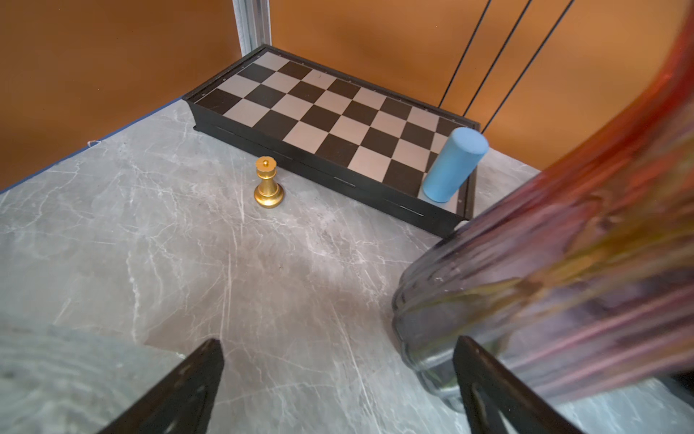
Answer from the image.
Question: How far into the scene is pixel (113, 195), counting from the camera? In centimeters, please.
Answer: 22.8 cm from the camera.

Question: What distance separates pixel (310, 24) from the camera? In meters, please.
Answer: Maybe 0.390 m.

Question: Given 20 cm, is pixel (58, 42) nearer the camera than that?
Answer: No.

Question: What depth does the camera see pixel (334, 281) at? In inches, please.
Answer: Somewhere near 8.3 in.

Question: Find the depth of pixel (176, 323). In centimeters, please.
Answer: It's roughly 17.7 cm from the lens.

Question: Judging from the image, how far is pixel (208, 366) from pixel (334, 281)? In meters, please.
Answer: Roughly 0.134 m.

